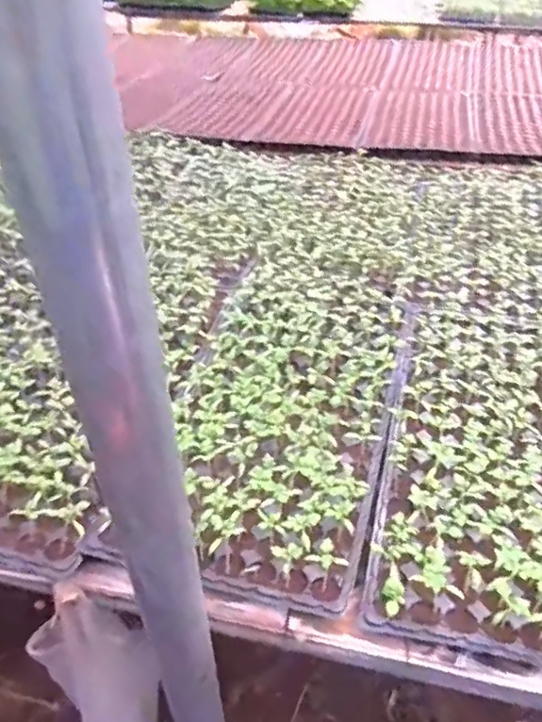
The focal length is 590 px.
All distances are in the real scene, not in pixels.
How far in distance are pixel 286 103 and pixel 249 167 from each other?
0.601 m

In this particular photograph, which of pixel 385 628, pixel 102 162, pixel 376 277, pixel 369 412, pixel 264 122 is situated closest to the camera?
pixel 102 162

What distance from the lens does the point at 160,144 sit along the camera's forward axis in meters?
1.509

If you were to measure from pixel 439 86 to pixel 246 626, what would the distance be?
1916 millimetres

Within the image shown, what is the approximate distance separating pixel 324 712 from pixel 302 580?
2.696 ft

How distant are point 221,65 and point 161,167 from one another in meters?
0.962

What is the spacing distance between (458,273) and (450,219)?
25.6 centimetres

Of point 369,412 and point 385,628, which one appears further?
point 369,412

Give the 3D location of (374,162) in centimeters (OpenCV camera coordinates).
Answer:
(24.9, -47.5, 143.9)

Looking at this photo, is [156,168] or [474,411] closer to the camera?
[474,411]

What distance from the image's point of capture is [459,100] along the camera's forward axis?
6.121 ft

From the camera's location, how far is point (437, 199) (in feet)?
4.298

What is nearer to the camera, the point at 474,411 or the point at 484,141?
the point at 474,411

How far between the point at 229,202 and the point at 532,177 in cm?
67.9

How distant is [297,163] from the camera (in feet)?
4.843

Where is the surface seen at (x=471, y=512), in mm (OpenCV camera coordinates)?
(223, 168, 650)

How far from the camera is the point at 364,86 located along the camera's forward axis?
1.985 metres

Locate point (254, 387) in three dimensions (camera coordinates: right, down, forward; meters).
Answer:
(-0.021, 0.037, 0.801)

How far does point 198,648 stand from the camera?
59.6 cm

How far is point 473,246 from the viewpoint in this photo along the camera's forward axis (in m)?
1.105

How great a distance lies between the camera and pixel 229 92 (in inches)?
79.50

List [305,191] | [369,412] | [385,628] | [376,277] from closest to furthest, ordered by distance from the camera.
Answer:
[385,628], [369,412], [376,277], [305,191]

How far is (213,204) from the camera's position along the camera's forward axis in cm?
133.1
